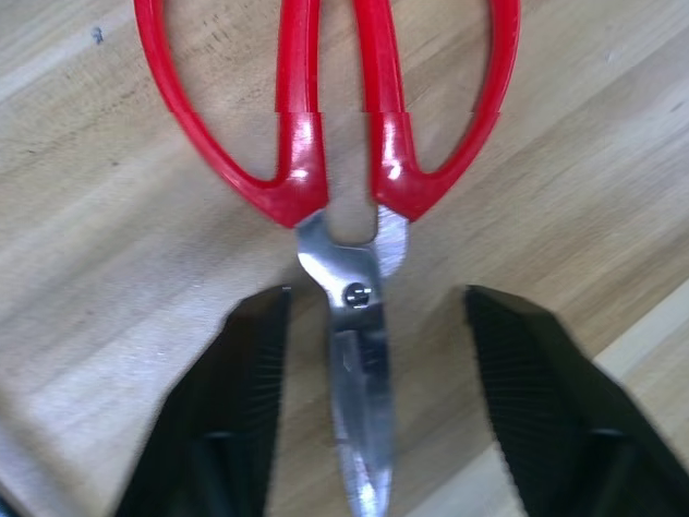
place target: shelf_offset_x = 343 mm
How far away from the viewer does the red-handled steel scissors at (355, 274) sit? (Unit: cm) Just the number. 10.0
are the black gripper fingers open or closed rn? Open
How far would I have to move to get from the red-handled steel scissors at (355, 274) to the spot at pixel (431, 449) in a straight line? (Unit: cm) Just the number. 4.8
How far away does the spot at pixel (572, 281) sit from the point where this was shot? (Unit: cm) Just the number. 11.2
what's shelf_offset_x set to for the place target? shelf_offset_x is set to 343 mm.
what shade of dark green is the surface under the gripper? Not green, it's light brown wood grain.
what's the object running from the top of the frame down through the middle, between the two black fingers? It's a pair of scissors with red handles and metal blades.
